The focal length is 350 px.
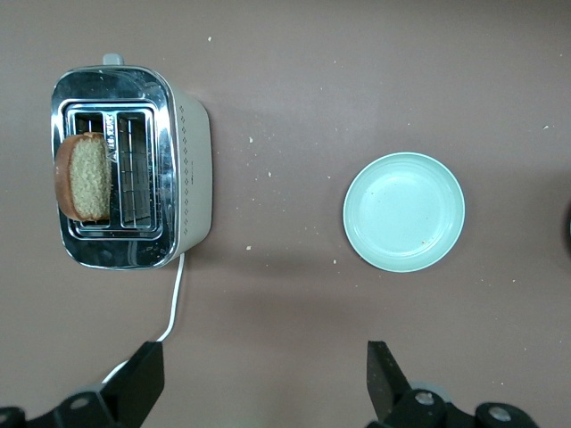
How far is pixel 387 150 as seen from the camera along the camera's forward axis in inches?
22.57

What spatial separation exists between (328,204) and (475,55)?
0.335 meters

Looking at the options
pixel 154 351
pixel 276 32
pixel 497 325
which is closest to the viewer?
pixel 154 351

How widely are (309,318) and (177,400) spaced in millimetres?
297

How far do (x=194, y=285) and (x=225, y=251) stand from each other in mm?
85

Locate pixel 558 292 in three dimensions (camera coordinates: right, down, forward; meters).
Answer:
(0.465, 0.129, 0.591)

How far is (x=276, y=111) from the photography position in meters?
0.572

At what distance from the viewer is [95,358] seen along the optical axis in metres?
0.639

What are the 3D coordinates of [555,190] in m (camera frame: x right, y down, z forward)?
(0.444, -0.046, 0.570)

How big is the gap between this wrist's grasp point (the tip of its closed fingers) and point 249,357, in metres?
0.504

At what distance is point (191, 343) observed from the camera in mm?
628

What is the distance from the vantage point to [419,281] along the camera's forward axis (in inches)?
23.52

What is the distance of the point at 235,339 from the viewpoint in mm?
623

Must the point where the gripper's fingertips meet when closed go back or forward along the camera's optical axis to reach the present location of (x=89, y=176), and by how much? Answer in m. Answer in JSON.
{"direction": "forward", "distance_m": 0.236}

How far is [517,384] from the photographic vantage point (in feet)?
2.012

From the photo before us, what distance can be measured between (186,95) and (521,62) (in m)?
0.526

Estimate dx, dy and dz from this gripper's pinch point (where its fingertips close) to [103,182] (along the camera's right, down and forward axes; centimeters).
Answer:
(-21.7, -10.6, 25.8)

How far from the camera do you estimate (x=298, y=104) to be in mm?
570

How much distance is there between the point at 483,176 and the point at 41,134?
75.5 cm

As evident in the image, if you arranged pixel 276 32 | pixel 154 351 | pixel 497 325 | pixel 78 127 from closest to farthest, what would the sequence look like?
pixel 154 351 → pixel 78 127 → pixel 276 32 → pixel 497 325

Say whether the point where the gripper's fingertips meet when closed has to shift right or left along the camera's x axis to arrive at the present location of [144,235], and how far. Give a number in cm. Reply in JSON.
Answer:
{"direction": "left", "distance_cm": 16.6}

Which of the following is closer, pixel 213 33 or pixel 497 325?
pixel 213 33

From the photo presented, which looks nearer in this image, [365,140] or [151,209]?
[151,209]

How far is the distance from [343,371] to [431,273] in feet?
0.776

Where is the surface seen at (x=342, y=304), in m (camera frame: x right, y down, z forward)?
(0.094, 0.152, 0.608)

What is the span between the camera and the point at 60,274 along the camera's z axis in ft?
2.040
